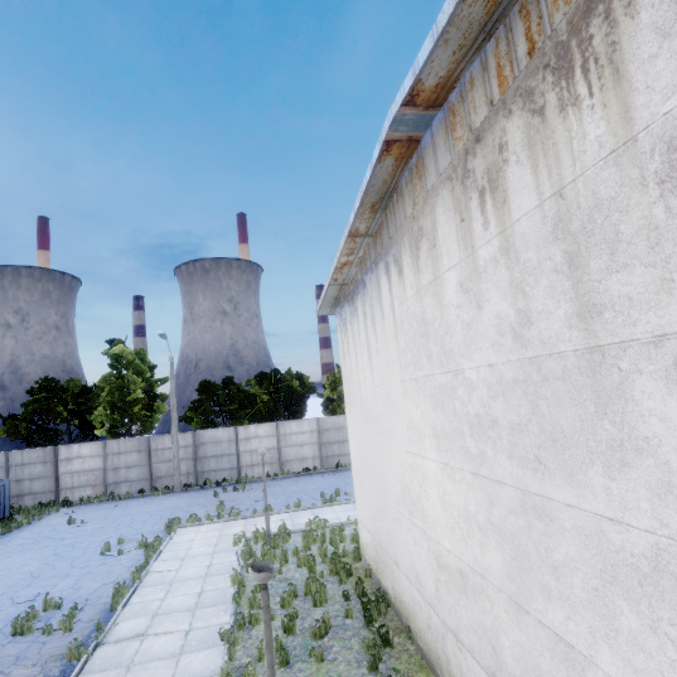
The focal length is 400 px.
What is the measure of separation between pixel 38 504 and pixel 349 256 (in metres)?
27.8

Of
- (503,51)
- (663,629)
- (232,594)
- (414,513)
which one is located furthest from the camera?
(232,594)

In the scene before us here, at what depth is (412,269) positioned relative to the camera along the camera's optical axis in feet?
22.5

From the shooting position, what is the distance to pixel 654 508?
293 cm

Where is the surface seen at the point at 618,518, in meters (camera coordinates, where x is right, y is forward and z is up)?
(2.19, 3.23, -1.41)

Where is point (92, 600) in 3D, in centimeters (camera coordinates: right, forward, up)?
(-714, 1140, -761)

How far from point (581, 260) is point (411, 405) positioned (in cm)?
445

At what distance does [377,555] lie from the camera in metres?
10.6

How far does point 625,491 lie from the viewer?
124 inches

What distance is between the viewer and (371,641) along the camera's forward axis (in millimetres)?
8092

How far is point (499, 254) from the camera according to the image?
14.7ft

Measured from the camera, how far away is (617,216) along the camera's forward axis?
10.0ft

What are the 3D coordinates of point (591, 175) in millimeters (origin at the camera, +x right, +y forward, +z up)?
(1978, 3241, 1271)

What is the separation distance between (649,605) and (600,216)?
291 cm

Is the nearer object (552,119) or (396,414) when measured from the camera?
(552,119)

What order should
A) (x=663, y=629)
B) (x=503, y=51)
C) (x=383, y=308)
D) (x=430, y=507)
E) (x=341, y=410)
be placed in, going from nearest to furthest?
1. (x=663, y=629)
2. (x=503, y=51)
3. (x=430, y=507)
4. (x=383, y=308)
5. (x=341, y=410)

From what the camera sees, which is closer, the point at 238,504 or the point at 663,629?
the point at 663,629

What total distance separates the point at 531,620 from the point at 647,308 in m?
3.59

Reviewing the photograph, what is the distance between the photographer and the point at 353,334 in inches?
446

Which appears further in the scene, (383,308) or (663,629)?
(383,308)

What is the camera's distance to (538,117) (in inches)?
148

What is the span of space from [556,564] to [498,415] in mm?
1519

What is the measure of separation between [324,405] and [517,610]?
29.5 meters
